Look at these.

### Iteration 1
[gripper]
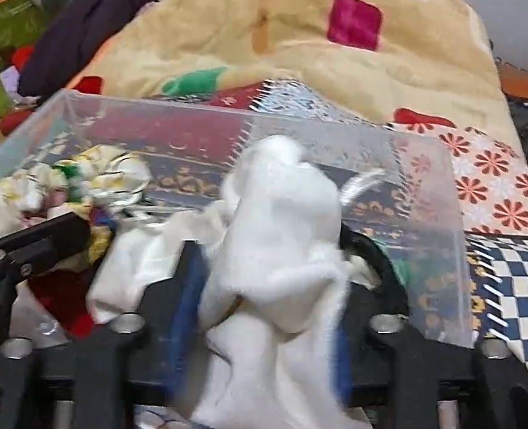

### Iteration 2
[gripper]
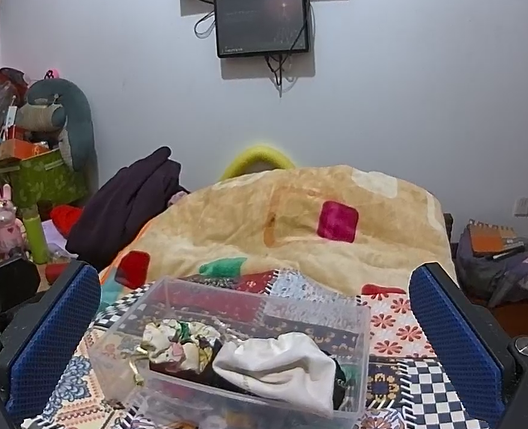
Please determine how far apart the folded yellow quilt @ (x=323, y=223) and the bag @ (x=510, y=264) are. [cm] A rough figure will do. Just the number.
91
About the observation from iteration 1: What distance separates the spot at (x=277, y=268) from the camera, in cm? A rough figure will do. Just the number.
10
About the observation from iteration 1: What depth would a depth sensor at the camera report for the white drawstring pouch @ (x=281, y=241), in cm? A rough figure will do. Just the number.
10
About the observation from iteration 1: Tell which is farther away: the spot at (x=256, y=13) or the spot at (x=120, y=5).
spot at (x=120, y=5)
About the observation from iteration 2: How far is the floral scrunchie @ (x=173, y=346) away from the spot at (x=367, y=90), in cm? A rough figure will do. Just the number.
139
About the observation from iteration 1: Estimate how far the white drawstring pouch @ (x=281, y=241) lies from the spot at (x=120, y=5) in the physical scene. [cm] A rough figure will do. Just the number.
80
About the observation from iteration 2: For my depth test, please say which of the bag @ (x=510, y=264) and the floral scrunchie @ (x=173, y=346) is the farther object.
bag
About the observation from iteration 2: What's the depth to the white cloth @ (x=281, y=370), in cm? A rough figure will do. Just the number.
30
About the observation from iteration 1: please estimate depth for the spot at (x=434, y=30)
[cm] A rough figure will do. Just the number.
50
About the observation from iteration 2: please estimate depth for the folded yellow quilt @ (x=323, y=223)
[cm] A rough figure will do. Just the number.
80
